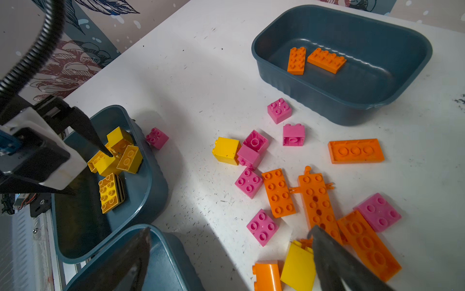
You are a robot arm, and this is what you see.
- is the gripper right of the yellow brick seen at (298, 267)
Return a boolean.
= false
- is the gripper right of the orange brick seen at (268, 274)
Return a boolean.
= false
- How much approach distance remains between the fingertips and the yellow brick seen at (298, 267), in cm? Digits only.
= 4.3
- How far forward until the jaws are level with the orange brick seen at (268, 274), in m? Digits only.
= 0.044
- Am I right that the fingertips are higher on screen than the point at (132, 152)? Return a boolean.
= false
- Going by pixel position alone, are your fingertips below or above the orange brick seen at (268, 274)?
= above
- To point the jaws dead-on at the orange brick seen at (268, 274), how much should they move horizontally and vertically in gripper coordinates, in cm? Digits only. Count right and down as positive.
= [4.4, 12.9]
